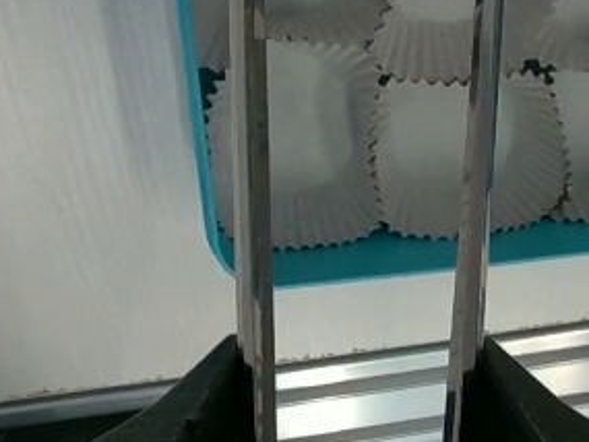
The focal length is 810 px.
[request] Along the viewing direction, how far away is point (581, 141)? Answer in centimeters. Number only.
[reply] 30.2
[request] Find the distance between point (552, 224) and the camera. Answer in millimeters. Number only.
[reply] 300
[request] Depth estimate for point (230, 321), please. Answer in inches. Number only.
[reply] 13.5
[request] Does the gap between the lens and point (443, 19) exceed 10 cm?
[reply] Yes.
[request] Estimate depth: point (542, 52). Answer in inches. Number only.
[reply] 10.9
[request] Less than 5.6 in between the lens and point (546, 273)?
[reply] No.
